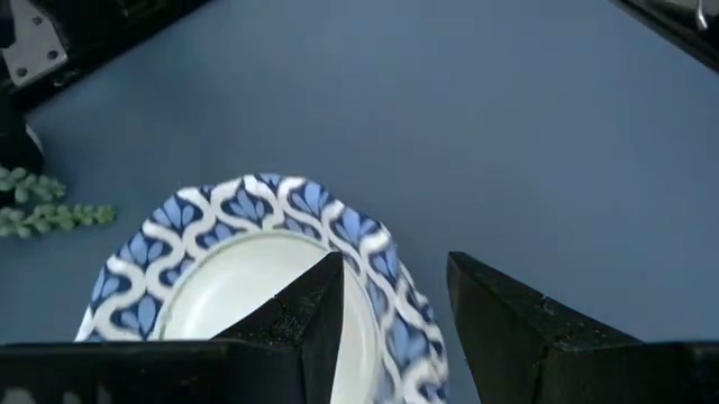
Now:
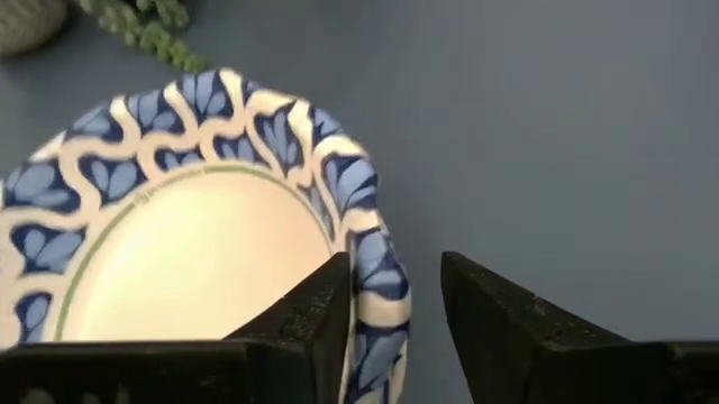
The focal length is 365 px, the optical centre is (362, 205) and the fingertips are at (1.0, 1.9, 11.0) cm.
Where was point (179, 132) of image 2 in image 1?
[169, 252]
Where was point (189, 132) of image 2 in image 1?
[176, 247]
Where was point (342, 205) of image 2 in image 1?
[316, 212]
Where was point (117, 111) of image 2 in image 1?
[116, 267]
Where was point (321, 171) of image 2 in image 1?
[289, 203]
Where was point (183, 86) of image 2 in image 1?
[157, 219]
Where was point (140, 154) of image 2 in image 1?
[150, 285]
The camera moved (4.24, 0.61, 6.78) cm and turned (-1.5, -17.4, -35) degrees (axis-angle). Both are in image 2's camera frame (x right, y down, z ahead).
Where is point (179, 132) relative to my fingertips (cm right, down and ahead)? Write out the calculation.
In image 1: (169, 252)
Lens distortion: small
With the camera's turn undone = (169, 252) rotated by (1.5, 17.4, 35) degrees = (298, 162)
Disparity in x = 298 - 179 = 119 px
Pixels from centre = 298 - 362 = -64 px
Depth = (focal length × move right - pixels from centre × move ahead) / disparity = (365 × 4.24 - (-64) × 6.78) / 119 = (1547.6 - (-433.92)) / 119 = 1981.52 / 119 = 16.7 cm
Right of the camera = (x - centre x) × depth / focal length = (179 - 362) × 16.7 / 365 = -8.4 cm
Down from the camera = (y - centre y) × depth / focal length = (132 - 205) × 16.7 / 365 = -3.3 cm
Offset = (right, down, depth) - fingertips = (-8.4, -3.3, 16.7) - (1.0, 1.9, 11.0) = (-9.4, -5.2, 5.7) cm
Between the fingers? no
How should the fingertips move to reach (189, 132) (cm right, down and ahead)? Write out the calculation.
In image 1: (176, 247)
Lens distortion: small
With the camera's turn undone = (176, 247) rotated by (1.5, 17.4, 35) degrees = (305, 162)
Disparity in x = 305 - 189 = 116 px
Pixels from centre = 305 - 362 = -57 px
Depth = (focal length × move right - pixels from centre × move ahead) / disparity = (365 × 4.24 - (-57) × 6.78) / 116 = (1547.6 - (-386.46)) / 116 = 1934.06 / 116 = 16.7 cm
Right of the camera = (x - centre x) × depth / focal length = (189 - 362) × 16.7 / 365 = -7.9 cm
Down from the camera = (y - centre y) × depth / focal length = (132 - 205) × 16.7 / 365 = -3.3 cm
Offset = (right, down, depth) - fingertips = (-7.9, -3.3, 16.7) - (1.0, 1.9, 11.0) = (-8.9, -5.2, 5.7) cm
Between the fingers? no
